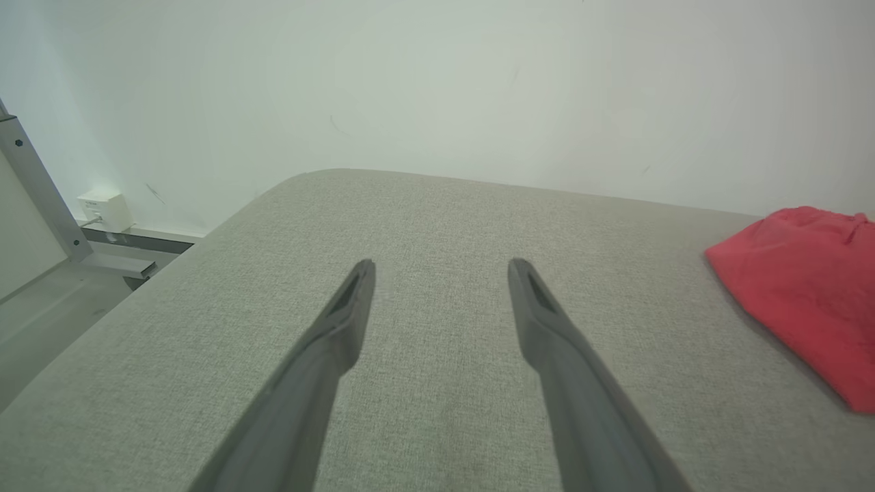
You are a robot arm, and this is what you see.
How wide does the hand have to open to take the white box? Tell me briefly. The real width of the white box is roughly 9 cm.
I'd like the distance from the camera to the white box. Tell me briefly. The camera is separated from the white box by 72 cm.
